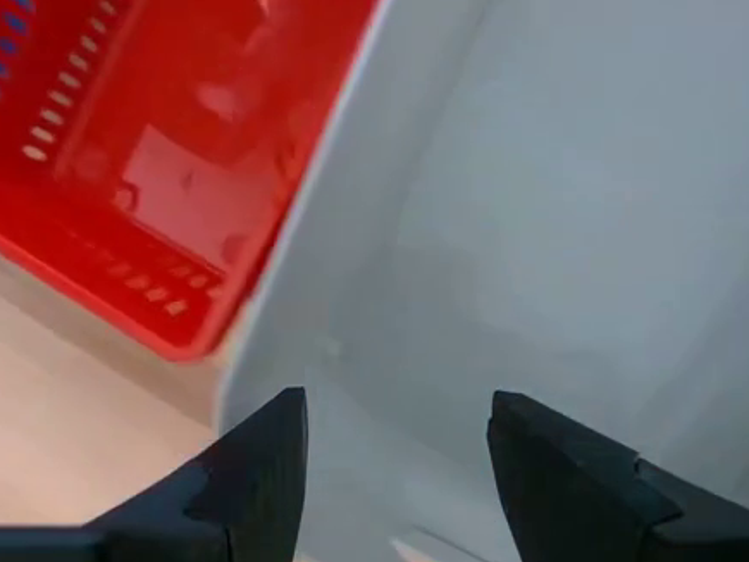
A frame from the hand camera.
How far do I need to slide sideways to line up with the pale basket at (615, 240)? (Unit: millimeters) Format: JSON Use signs: + is right.
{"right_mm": 83}
how far away is the pale basket at (615, 240) from the camera in this shot
(Unit: millimeters) Format: JSON
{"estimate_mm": 198}
Seen from my wrist camera, is the pale basket at (615, 240) above or below my line, and how far? (Unit: millimeters) Format: JSON Use signs: + is down.
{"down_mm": -10}
